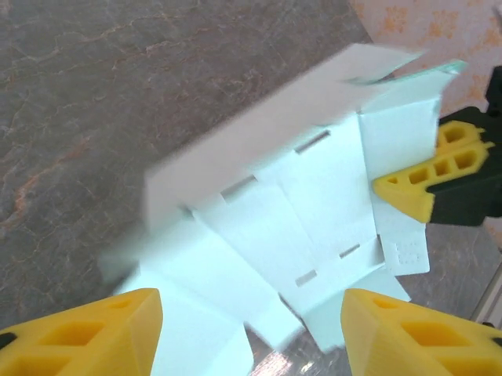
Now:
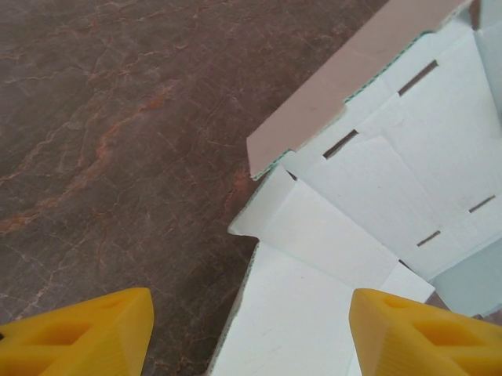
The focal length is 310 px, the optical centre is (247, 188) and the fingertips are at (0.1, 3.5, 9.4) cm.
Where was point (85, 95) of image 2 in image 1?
[3, 150]
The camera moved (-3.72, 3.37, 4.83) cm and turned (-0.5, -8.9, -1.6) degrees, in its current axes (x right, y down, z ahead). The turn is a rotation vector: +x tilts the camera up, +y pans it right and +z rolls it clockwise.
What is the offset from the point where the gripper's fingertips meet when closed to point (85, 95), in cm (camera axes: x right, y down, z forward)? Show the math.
Match in image 1: (3, 150)
Lens distortion: small
Without the rotation = (3, 150) rotated by (0.5, 8.9, 1.6) degrees = (74, 146)
Shift in y = 146 - 95 = 51 px
Pixels from centre = 146 - 188 = -42 px
Depth = (focal length * move down - pixels from centre * move ahead) / shift = (310 * 3.37 - (-42) * 4.83) / 51 = (1044.7 - (-202.86)) / 51 = 1247.56 / 51 = 24.5 cm
Right of the camera: about -12.9 cm
Down from the camera: about -7.5 cm
Offset = (right, down, depth) - fingertips = (-12.9, -7.5, 24.5) - (0.1, 3.5, 9.4) = (-13.0, -11.0, 15.1) cm
Between the fingers? no
